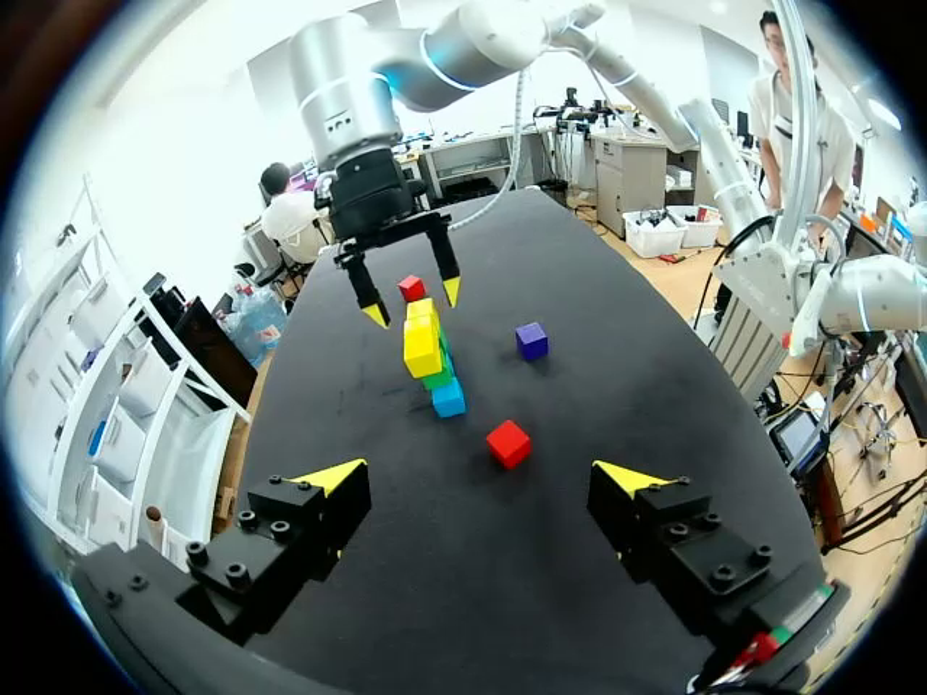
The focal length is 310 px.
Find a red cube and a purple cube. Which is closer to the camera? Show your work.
Red cube: pixel (510, 445), depth ≈ 27.2 cm
Purple cube: pixel (529, 336), depth ≈ 36.0 cm
Compare the depths: 27.2 < 36.0
Closer: red cube
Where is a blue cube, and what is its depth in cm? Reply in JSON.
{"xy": [449, 401], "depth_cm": 32.2}
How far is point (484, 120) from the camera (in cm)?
232.7
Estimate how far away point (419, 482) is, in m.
0.29
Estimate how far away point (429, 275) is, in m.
0.56
